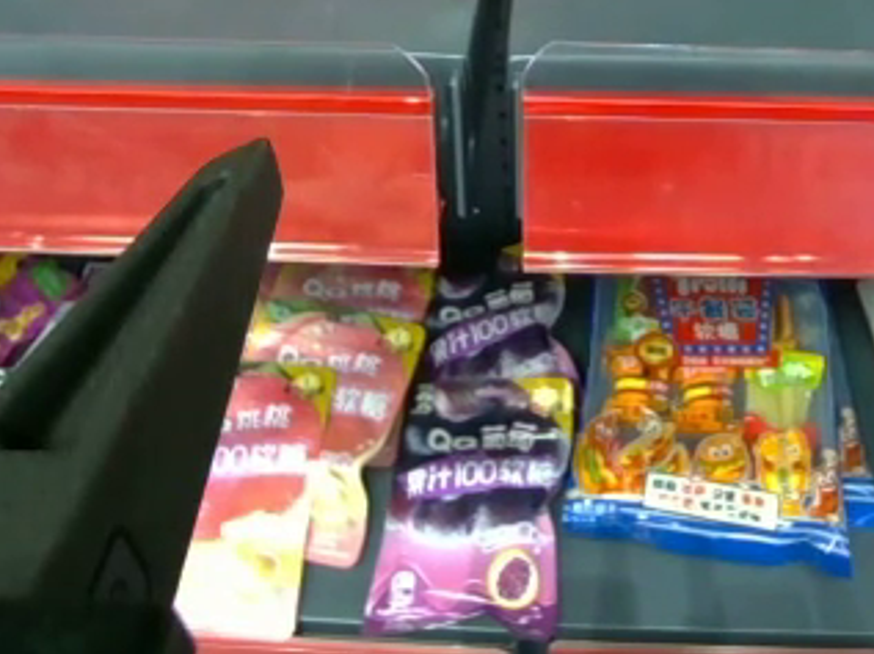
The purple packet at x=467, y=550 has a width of 10.0 centimetres.
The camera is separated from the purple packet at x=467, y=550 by 55.3 centimetres.
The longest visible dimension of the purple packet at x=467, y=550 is 15.1 centimetres.
